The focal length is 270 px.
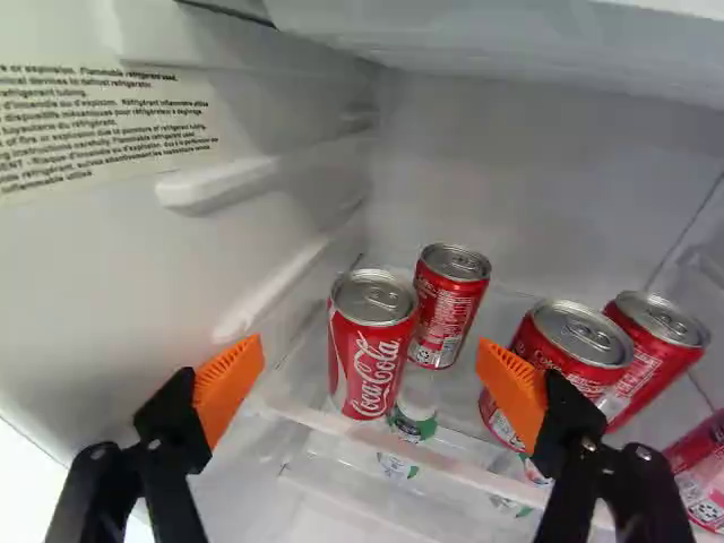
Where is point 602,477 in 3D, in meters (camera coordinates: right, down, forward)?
(0.087, 0.074, 0.101)

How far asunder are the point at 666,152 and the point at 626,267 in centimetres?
13.2

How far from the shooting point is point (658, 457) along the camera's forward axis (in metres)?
0.097

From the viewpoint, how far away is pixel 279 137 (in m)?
0.168

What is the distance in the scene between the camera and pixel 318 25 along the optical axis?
0.319 feet

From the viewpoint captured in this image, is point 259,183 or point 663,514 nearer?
point 663,514

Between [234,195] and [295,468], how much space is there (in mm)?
330

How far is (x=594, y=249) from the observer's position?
0.327 m

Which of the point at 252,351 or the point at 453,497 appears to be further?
the point at 453,497

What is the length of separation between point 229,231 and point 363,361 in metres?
0.107

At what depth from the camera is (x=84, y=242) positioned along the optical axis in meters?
0.087

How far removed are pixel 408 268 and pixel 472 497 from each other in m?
0.301

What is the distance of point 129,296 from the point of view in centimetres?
10.6

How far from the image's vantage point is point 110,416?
110 millimetres

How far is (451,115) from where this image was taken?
29.8 centimetres

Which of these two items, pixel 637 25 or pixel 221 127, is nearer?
pixel 637 25

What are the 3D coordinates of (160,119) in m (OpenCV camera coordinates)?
(-0.081, -0.062, 0.100)

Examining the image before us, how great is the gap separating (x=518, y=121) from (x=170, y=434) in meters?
0.373

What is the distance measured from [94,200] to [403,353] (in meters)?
0.157

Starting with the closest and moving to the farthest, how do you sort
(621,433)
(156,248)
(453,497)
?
(156,248)
(621,433)
(453,497)

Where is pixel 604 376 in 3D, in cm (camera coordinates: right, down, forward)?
(12.0, 4.8, 13.9)

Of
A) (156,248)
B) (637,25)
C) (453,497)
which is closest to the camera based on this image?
(637,25)

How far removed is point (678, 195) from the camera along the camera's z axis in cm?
27.3
